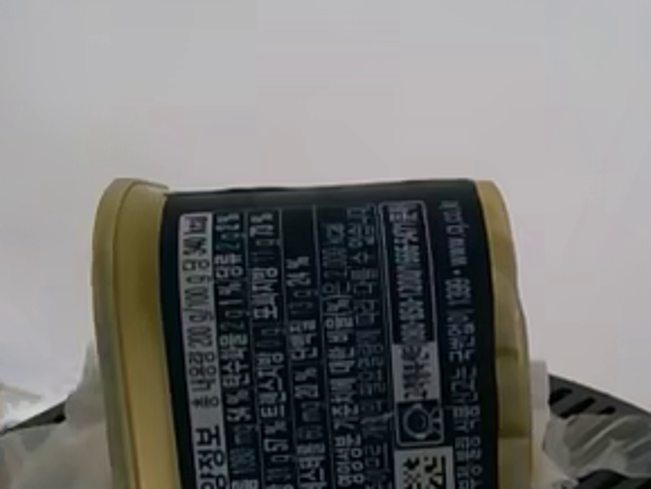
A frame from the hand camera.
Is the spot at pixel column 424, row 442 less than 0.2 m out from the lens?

yes

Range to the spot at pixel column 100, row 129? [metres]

0.922 m or so.

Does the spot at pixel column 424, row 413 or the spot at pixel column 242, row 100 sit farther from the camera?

My answer is the spot at pixel column 242, row 100.

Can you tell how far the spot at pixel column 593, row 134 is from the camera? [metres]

About 0.753 m from the camera.

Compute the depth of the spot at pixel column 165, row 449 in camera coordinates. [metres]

Close to 0.097 m.

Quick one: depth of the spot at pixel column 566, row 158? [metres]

About 0.781 m.

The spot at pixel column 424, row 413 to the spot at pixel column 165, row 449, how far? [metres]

Around 0.029 m.

